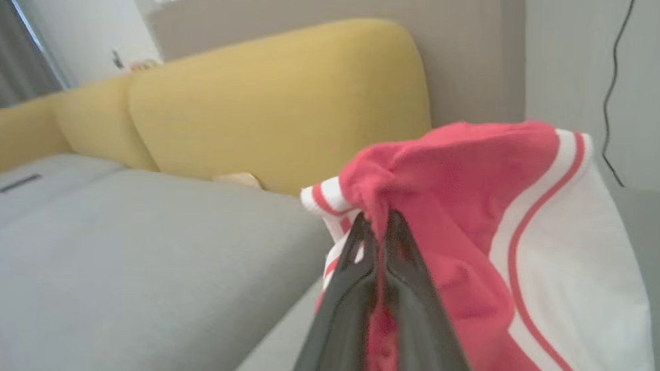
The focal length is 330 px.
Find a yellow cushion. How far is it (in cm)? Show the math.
Pixel: (267, 108)
Opposite edges: (264, 39), (299, 189)
Size in the image = sqrt((299 - 264)^2 + (189 - 39)^2) = 154 px
True size: about 36.9 cm
Depth = focal length * true size / size in the image = 330 * 36.9 / 154 = 79.1 cm
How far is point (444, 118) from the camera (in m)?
0.863
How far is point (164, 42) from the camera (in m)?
1.450
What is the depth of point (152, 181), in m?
1.035
